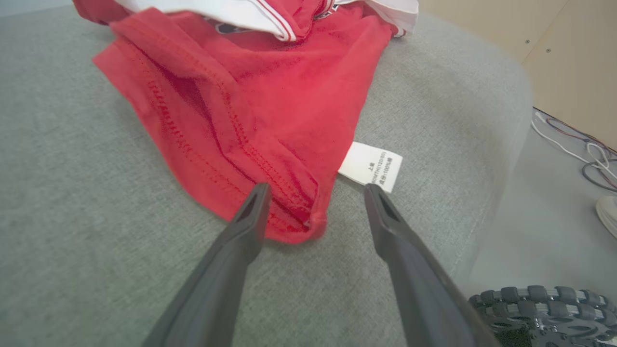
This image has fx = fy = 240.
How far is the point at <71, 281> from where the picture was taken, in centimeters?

8 centimeters

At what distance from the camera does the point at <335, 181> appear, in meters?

0.13 meters

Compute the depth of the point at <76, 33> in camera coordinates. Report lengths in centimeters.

17 centimeters

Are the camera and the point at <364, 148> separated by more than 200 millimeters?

no

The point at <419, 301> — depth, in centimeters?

6 centimeters

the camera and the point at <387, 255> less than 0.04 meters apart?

no

